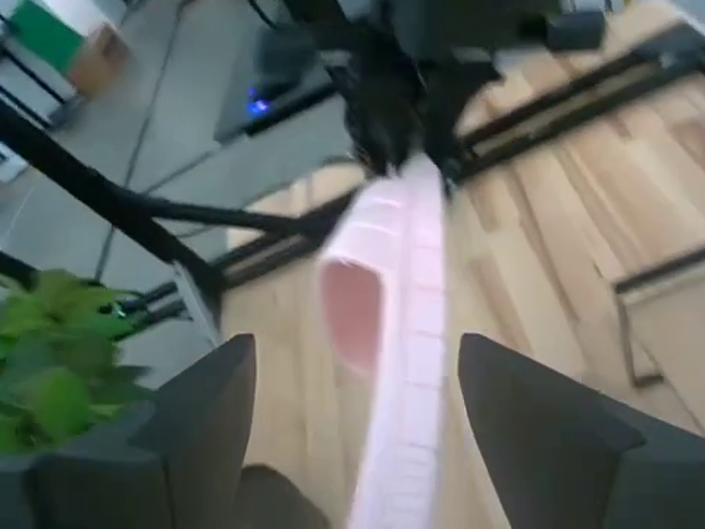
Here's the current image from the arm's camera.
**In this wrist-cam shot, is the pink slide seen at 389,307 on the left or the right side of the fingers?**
Right.

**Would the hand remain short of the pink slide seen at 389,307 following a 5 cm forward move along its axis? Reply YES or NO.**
YES.

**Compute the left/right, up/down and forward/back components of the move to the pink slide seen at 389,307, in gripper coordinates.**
1.9 cm right, 3.4 cm down, 9.3 cm forward.

